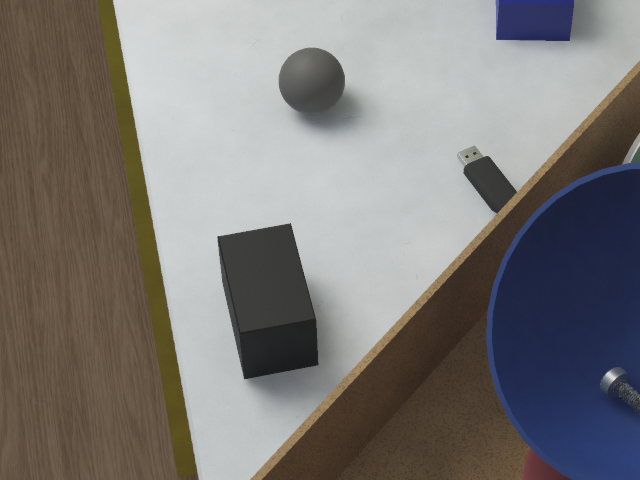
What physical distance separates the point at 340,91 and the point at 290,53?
0.065 metres

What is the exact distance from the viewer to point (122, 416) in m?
1.898

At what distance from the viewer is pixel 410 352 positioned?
0.903 m

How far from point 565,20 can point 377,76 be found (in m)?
0.120

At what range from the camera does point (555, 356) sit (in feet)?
2.926

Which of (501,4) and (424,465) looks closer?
(424,465)

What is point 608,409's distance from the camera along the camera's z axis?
2.904 feet

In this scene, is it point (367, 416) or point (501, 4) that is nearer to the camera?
point (367, 416)

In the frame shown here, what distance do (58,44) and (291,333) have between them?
1.393 meters

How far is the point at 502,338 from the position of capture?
2.866 feet

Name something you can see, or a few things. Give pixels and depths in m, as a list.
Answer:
- plug (486,178): 1.020 m

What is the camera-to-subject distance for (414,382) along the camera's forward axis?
93.0cm

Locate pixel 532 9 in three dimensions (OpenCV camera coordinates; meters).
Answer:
(0.130, -0.141, 1.080)

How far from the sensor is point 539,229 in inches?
34.25

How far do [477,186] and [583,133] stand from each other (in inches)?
3.44

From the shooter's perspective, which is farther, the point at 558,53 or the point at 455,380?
the point at 558,53

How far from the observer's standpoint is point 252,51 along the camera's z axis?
1.101m

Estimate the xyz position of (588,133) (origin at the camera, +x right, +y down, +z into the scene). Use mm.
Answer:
(146, -58, 961)
